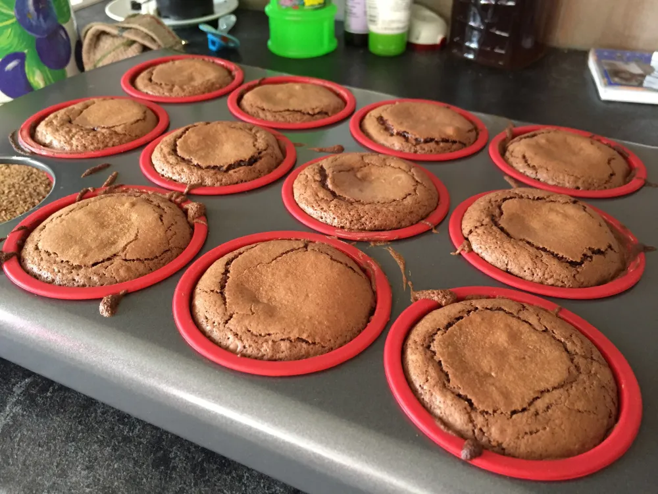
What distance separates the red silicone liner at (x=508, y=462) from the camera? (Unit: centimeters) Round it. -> 20
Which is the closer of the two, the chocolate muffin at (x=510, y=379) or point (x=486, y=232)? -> chocolate muffin at (x=510, y=379)
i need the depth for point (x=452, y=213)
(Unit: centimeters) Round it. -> 29
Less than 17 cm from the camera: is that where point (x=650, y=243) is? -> no
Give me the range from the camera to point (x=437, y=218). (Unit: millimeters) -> 282
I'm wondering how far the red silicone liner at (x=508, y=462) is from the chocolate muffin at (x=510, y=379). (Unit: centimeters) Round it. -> 3
